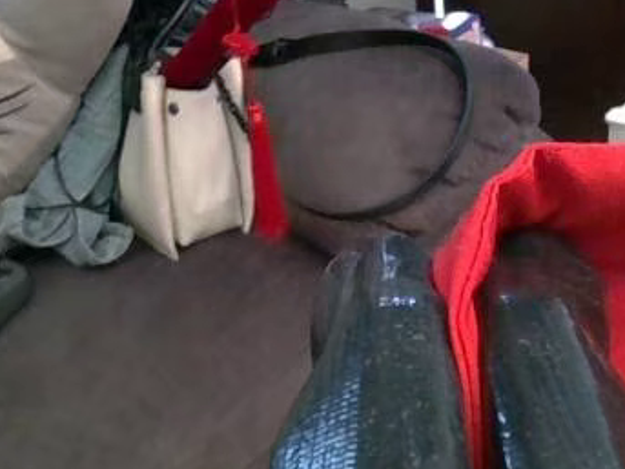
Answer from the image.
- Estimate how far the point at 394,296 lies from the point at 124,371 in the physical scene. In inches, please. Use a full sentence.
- Between the point at 124,371 and the point at 394,296, the distance is 24.0 inches.
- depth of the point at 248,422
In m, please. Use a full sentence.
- Relative to the camera, the point at 248,422 sits at a depth of 0.628 metres.
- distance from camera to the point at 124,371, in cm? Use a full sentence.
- The camera is separated from the point at 124,371 by 64.5 centimetres.
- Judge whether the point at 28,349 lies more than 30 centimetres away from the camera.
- yes
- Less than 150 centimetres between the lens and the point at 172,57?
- yes
